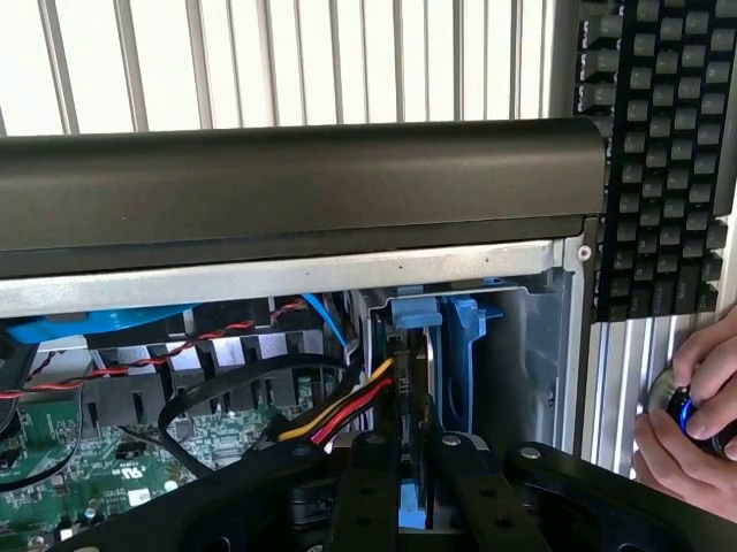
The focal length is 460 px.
I need to know which is nearer the camera, the point at <620, 485> or the point at <314, 186>. Answer: the point at <620, 485>
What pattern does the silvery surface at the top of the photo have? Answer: Parallel ridges or stripes
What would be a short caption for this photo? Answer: Robot gripper over an open computer
How much farther than the computer case near <289, 185> is the point at <405, 71> from the camera? Answer: 16.6 cm
Depth-wise, which is further back, the point at <33, 112> or the point at <418, 354>? Answer: the point at <33, 112>
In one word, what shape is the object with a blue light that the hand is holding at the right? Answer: Round
Give the depth of the spot near <408, 389> relative to the camera. Answer: 16.3 cm
